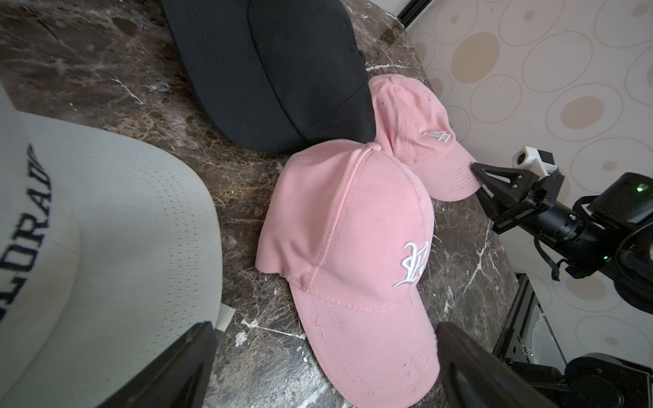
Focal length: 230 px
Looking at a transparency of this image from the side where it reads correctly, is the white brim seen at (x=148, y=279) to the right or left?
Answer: left
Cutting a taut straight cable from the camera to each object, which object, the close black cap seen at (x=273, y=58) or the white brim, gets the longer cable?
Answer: the close black cap
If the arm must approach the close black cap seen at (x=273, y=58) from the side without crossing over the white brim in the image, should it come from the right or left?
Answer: right
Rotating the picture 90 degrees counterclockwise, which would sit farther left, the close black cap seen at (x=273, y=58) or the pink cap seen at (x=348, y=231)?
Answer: the close black cap
